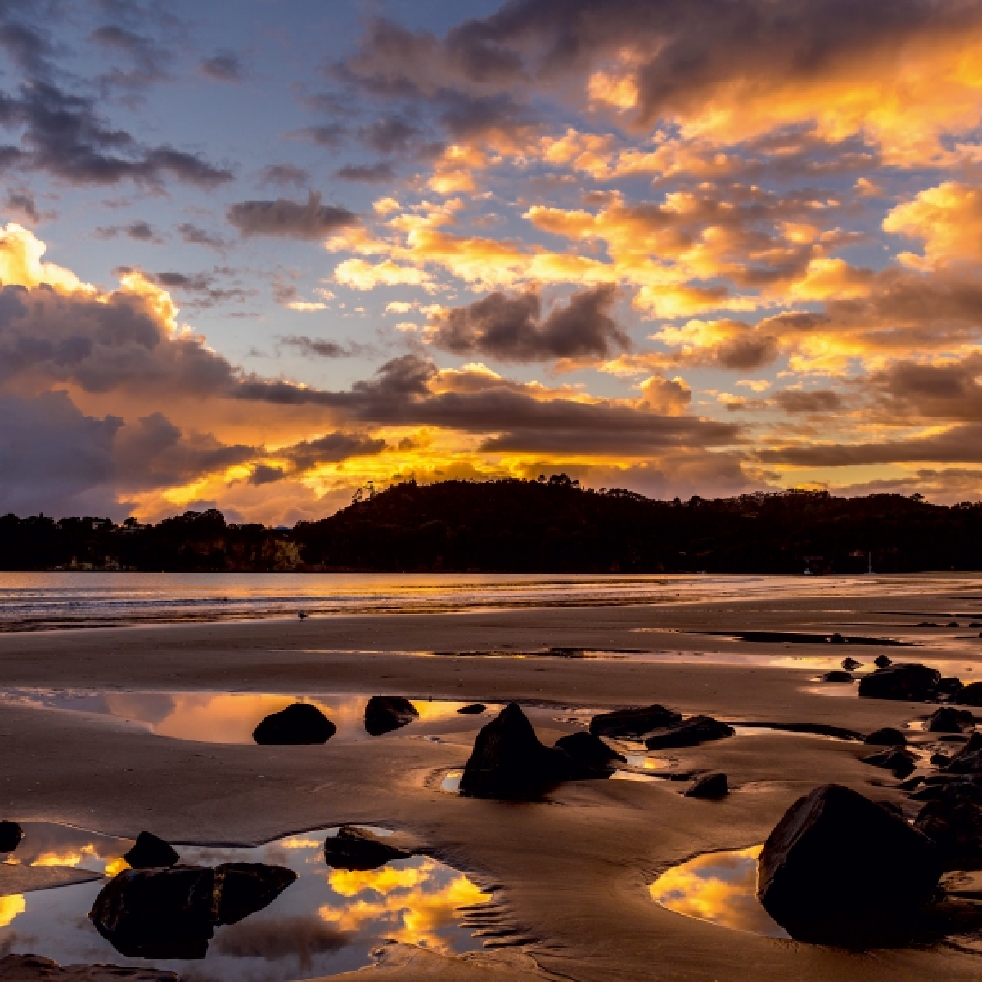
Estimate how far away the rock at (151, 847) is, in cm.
604.3
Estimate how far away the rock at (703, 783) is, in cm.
797.7
